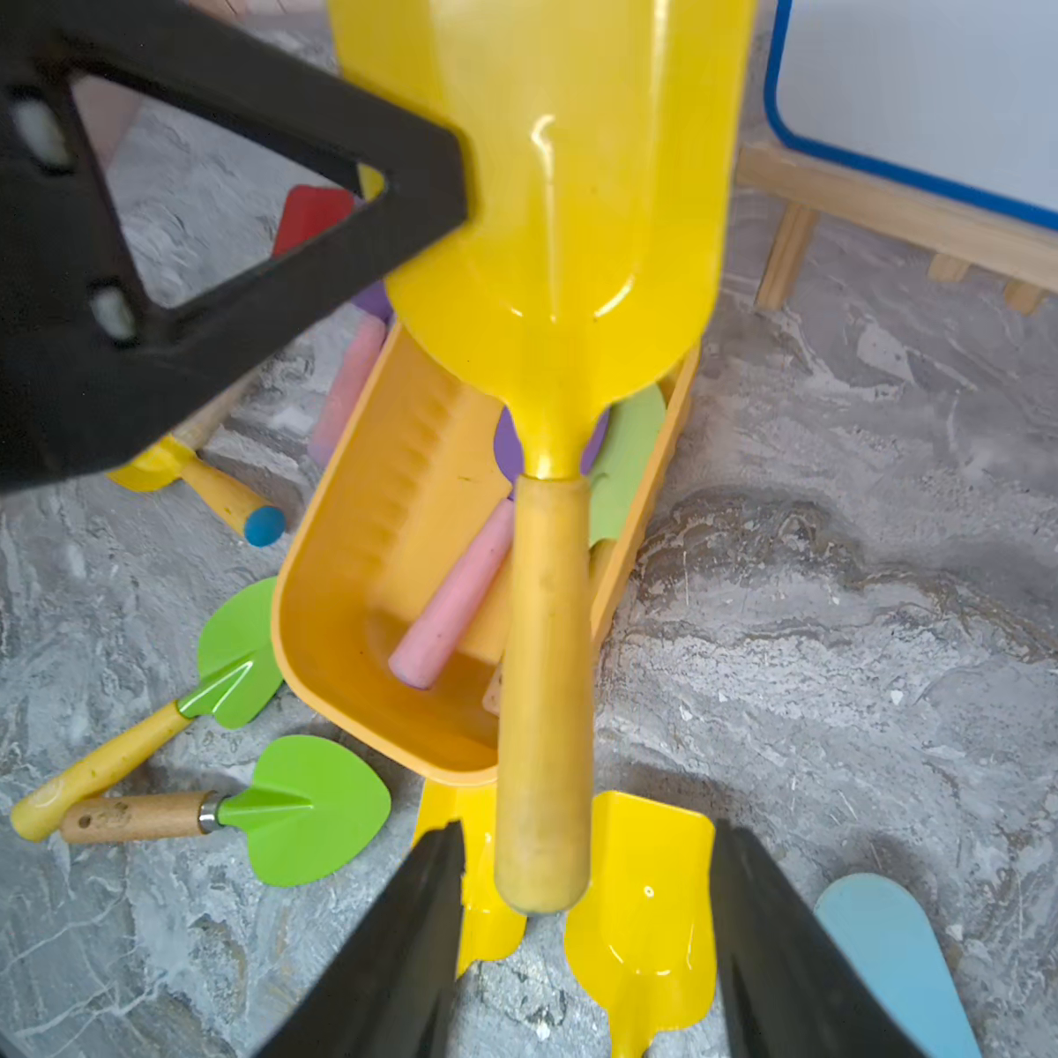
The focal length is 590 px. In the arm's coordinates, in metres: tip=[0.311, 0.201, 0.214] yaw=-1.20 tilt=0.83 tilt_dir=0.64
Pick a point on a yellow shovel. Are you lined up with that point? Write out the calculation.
Yellow shovel: pixel (558, 302)
Spot straight below the gripper: (714, 777)
Offset right in the image ~ -0.007 m
Offset up in the image ~ 0.098 m
Image right, in the arm's axes = (cos(yaw), sin(yaw)) = (cos(-1.20), sin(-1.20)) = (0.362, -0.932)
Image up, in the arm's axes = (-sin(yaw), cos(yaw)) = (0.932, 0.362)
Move = offset right * image right + offset up * image up = -0.007 * (0.362, -0.932) + 0.098 * (0.932, 0.362) = (0.089, 0.042) m
Goal = tip + move = (0.311, 0.201) + (0.089, 0.042) = (0.400, 0.243) m
Distance to move = sqrt(0.089**2 + 0.042**2) = 0.098 m
Lined up (within 0.02 m)? 0.098 >= 0.02, so no
